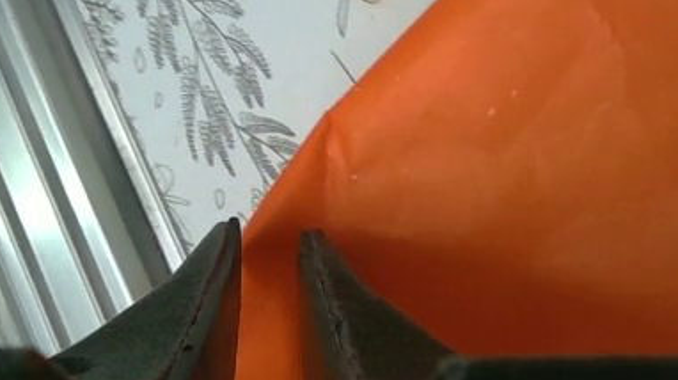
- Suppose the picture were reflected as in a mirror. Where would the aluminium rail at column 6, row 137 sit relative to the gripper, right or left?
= right
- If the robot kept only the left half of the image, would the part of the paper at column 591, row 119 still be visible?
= no
